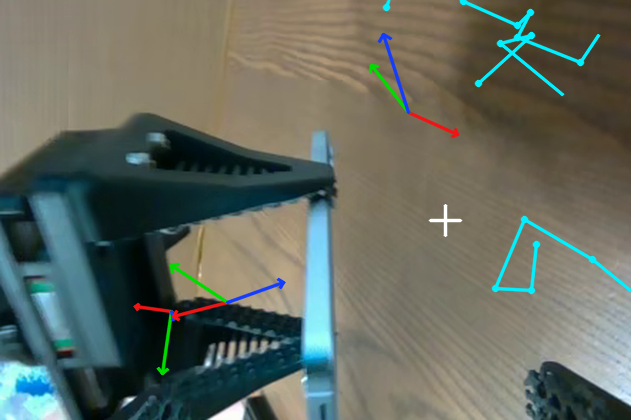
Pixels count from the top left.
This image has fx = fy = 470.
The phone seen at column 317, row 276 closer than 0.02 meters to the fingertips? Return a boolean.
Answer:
false
